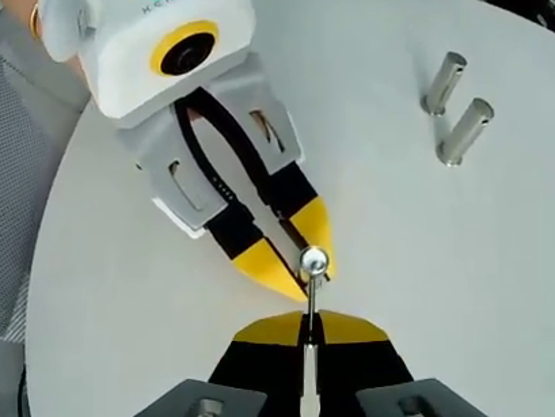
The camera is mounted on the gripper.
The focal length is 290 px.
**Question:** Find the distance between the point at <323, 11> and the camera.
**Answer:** 307 mm

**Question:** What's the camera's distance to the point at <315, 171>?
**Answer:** 213 mm

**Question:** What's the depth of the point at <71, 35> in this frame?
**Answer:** 68 mm

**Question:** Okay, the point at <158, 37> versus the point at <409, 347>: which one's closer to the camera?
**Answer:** the point at <158, 37>

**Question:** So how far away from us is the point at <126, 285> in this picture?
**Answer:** 183 mm

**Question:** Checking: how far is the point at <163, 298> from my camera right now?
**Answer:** 180 mm

